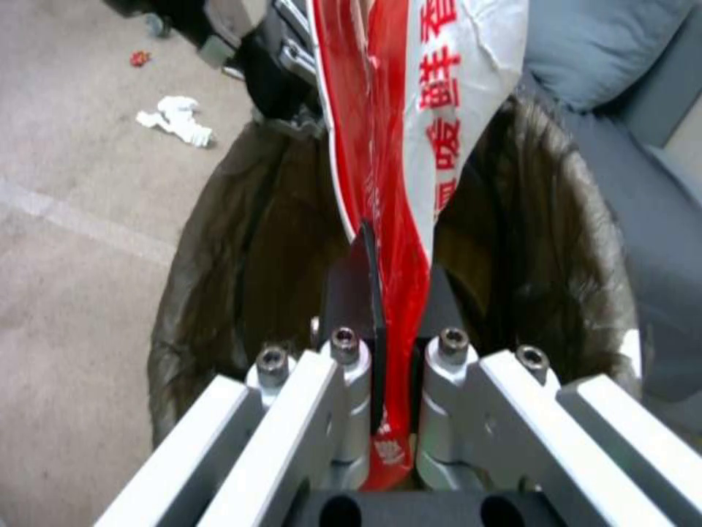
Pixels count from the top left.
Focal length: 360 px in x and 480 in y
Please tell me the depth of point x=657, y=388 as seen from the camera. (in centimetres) Its depth is about 66.8 cm.
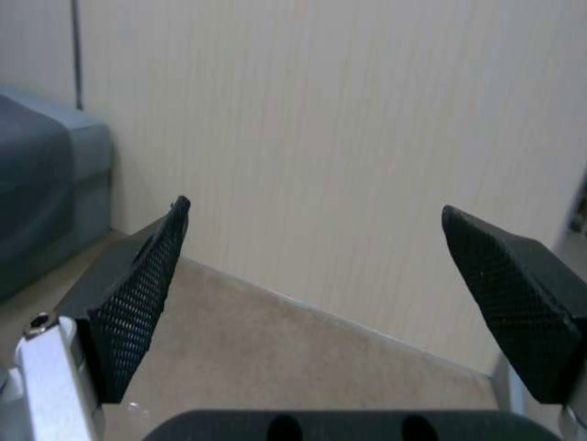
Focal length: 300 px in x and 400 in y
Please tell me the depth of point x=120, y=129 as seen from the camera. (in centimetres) Its depth is about 89.3 cm.
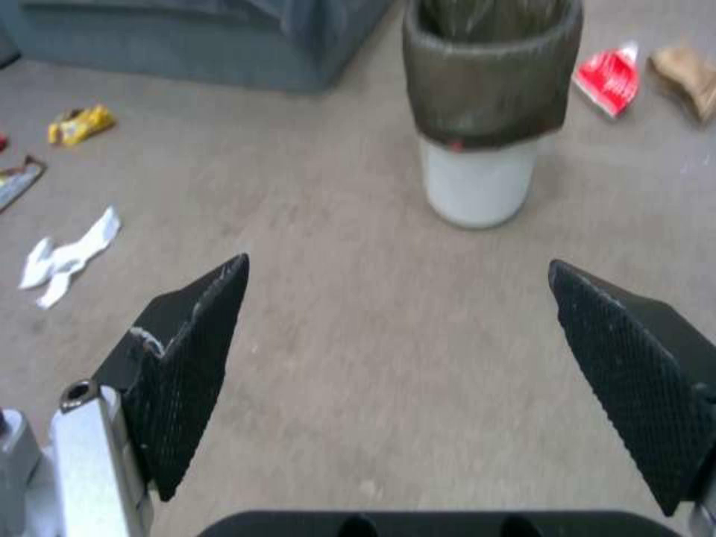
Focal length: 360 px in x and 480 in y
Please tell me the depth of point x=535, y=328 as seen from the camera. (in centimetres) Its depth is about 53.8 cm.
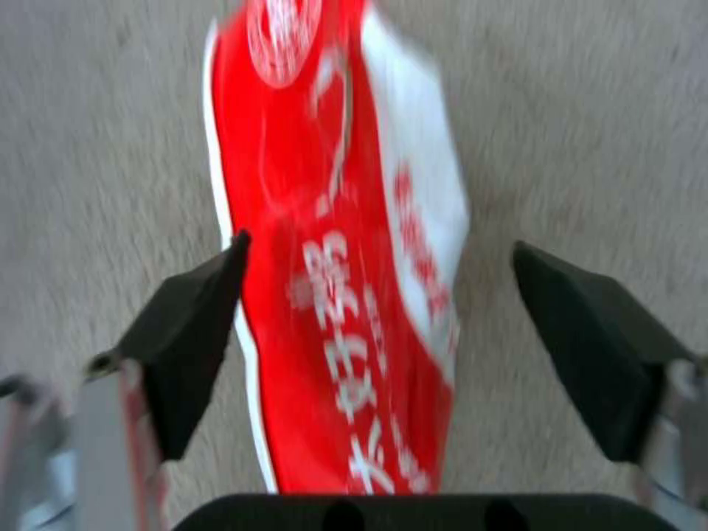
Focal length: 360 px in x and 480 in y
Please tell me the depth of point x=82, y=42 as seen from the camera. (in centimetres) Its depth is about 16.7 cm.
